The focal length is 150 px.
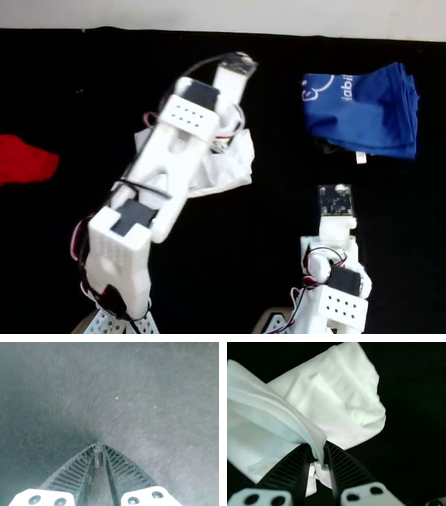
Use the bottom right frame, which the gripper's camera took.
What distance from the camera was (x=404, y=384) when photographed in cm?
19.4

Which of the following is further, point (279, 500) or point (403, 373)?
point (403, 373)

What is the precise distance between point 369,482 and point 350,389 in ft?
0.385

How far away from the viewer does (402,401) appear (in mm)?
198

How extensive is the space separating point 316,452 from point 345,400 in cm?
7.8

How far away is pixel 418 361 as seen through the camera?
188mm

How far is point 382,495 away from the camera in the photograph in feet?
0.231

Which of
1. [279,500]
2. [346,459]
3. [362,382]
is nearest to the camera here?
[279,500]

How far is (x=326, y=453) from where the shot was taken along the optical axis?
115mm

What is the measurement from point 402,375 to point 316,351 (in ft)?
0.376

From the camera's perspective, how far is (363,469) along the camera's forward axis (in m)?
0.088

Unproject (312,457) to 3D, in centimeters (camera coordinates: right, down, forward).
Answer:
(-1.8, 2.5, 11.7)

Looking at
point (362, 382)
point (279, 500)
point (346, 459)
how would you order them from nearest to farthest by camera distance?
1. point (279, 500)
2. point (346, 459)
3. point (362, 382)

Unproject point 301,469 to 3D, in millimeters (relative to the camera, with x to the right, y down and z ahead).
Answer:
(-20, 26, 88)

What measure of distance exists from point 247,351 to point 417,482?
29.6cm

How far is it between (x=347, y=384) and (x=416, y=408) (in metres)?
0.095

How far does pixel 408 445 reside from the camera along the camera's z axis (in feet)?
0.671

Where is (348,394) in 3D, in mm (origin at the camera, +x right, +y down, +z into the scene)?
(13, -33, 175)

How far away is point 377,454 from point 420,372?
0.381ft

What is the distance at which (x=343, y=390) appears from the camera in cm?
17.4

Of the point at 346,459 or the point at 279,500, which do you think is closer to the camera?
the point at 279,500

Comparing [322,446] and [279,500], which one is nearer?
[279,500]

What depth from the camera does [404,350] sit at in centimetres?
18.9
